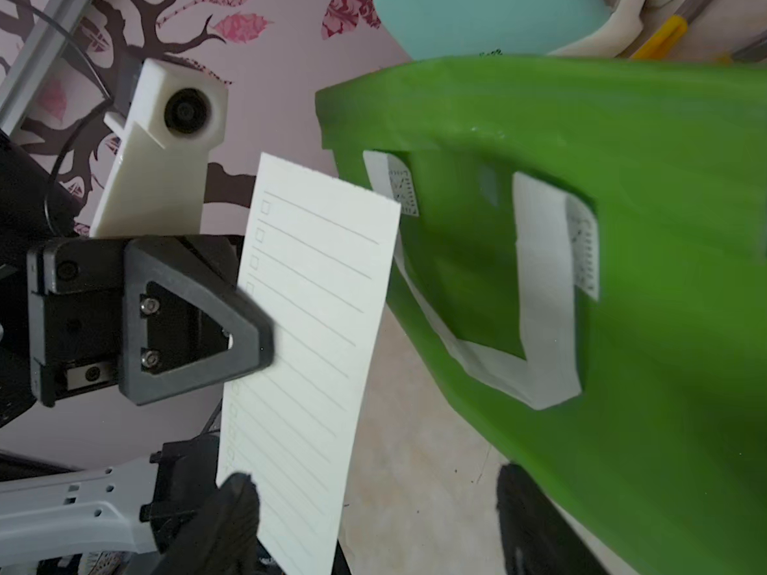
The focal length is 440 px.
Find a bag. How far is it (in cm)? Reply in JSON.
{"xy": [756, 356], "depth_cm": 9.8}
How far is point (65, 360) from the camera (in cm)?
18.2
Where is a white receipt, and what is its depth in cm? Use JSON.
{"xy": [319, 240], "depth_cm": 14.6}
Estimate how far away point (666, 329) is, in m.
0.118
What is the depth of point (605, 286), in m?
0.132
